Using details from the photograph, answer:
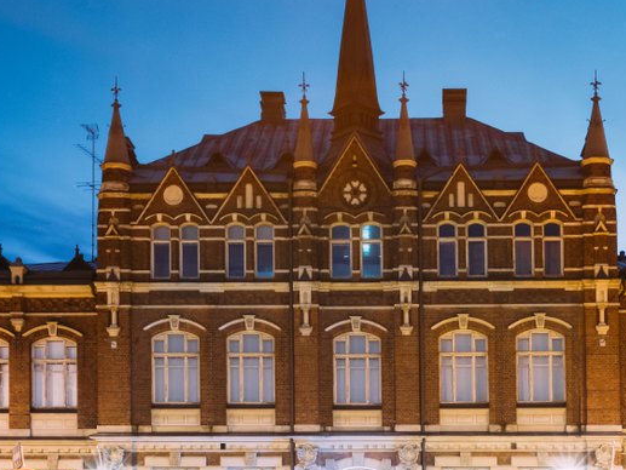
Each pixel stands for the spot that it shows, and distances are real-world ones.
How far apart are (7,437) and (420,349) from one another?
14357 millimetres

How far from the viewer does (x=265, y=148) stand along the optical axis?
197 ft

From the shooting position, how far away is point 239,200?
181 feet

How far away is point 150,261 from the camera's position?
55128 millimetres

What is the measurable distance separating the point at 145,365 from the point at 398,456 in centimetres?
905

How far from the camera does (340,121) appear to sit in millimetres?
60397

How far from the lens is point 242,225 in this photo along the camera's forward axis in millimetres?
55134

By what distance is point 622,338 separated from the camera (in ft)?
179

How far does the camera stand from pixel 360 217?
5496 cm

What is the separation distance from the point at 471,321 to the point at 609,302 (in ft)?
15.2

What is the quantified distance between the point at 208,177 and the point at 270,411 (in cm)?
839

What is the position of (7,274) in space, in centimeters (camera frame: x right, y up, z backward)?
(-1046, -136, -5615)

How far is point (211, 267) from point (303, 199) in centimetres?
387

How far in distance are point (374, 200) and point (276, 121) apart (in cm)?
851

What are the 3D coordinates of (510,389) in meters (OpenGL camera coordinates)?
(6.59, -5.15, -53.91)

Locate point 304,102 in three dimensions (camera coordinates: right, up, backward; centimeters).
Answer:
(-29, 453, -5573)

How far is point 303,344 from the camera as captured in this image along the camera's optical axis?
2135 inches

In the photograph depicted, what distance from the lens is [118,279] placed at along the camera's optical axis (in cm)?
5478
